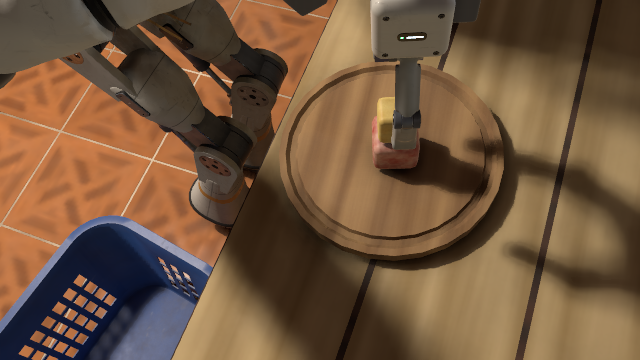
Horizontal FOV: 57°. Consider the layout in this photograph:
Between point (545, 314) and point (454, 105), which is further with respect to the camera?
point (454, 105)

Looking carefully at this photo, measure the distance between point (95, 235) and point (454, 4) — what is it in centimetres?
105.3

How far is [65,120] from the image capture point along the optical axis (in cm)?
166.7

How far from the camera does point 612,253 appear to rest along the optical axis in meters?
0.55

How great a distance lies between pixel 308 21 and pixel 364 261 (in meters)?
1.31

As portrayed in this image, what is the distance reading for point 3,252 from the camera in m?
1.50

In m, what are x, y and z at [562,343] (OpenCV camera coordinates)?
(0.216, 0.145, 0.519)

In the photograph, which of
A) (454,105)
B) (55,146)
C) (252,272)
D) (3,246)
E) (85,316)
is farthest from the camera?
(55,146)

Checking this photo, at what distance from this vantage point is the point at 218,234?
1467mm

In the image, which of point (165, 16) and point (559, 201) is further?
point (165, 16)

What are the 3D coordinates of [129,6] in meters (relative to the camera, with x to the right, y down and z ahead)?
(-0.090, -0.082, 0.275)

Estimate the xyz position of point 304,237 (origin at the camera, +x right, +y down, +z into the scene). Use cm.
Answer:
(-1.6, 5.8, 58.5)

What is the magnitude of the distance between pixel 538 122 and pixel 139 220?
1137 mm

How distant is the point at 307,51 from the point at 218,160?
729 mm

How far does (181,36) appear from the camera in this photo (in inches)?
40.91

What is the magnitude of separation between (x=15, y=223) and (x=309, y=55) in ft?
3.01

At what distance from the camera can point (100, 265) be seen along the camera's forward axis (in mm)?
1286

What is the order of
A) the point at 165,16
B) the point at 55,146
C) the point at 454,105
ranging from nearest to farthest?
the point at 454,105 → the point at 165,16 → the point at 55,146

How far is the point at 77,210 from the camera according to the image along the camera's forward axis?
1533 millimetres

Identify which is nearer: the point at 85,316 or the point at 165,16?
the point at 165,16

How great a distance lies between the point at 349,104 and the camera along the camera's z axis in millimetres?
630

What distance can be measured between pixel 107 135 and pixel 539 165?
1323 mm

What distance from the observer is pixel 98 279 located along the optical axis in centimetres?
129.8
